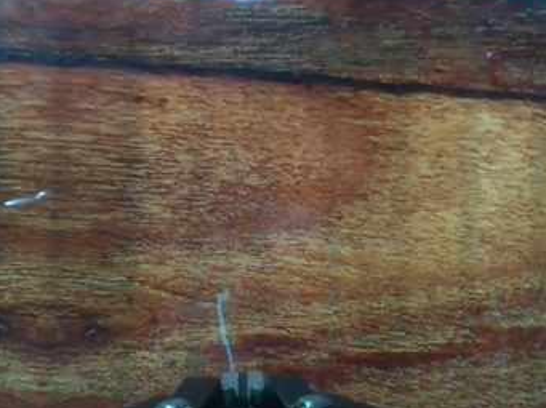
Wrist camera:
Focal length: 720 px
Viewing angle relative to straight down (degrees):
2
